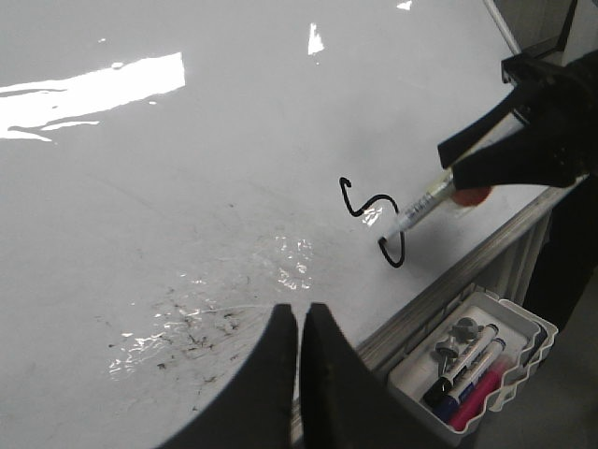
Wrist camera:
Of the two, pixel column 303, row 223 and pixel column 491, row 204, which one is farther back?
pixel column 491, row 204

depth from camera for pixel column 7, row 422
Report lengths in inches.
7.9

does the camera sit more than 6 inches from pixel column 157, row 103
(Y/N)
Y

